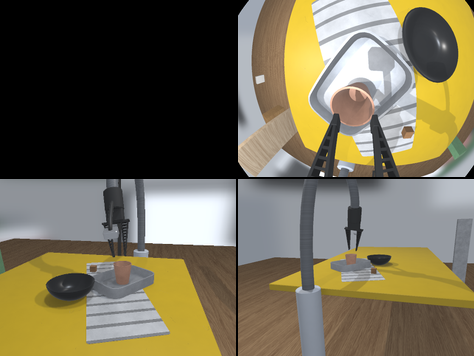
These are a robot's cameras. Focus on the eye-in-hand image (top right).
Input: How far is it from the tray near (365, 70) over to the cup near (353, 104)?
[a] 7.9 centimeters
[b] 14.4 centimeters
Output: [a] 7.9 centimeters
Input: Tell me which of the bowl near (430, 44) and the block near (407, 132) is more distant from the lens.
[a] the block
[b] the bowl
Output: [a] the block
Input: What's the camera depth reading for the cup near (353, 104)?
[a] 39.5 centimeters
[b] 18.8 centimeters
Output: [b] 18.8 centimeters
